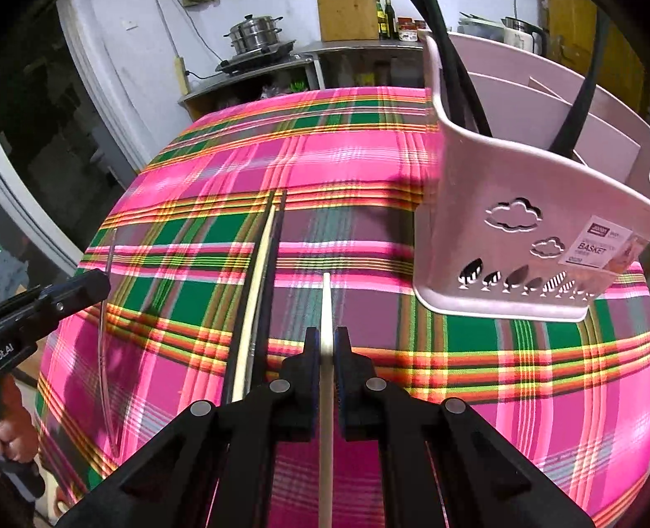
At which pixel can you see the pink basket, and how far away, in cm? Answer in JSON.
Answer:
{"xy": [511, 225], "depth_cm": 8.1}

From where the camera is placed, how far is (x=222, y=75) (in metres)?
1.007

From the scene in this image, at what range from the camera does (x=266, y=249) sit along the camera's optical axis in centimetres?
19.3

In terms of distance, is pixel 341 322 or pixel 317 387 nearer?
pixel 317 387

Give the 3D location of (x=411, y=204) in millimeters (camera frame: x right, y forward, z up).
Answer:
(71, 197, 49)

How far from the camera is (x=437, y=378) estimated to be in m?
0.119

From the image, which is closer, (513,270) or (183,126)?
(513,270)

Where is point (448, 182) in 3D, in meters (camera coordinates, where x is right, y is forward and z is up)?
(0.046, 0.084, 0.031)

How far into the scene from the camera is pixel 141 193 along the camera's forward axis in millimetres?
319

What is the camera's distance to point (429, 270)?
0.138m

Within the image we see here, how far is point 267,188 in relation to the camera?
24.3cm

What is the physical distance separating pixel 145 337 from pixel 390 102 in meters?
0.448

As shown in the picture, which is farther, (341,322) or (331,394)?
(341,322)

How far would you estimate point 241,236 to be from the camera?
0.691ft

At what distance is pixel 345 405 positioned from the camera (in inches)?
2.89

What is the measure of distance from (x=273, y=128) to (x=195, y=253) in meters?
0.230

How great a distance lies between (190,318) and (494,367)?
0.689 ft

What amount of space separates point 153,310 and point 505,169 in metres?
0.251
